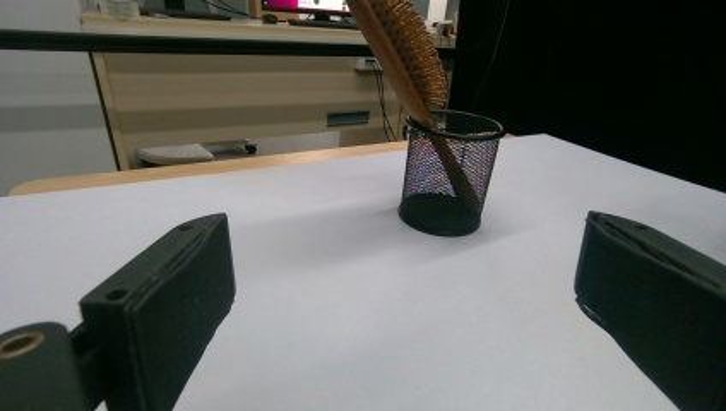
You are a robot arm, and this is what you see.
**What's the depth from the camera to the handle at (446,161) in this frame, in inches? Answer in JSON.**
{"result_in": 12.3}

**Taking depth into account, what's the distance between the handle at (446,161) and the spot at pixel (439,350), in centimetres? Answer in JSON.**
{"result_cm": 15.5}

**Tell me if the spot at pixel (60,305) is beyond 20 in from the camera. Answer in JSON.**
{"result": false}

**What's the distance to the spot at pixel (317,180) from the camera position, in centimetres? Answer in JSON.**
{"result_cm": 43.9}

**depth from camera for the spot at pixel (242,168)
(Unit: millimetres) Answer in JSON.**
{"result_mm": 507}

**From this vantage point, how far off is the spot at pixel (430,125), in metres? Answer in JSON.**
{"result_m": 0.313}

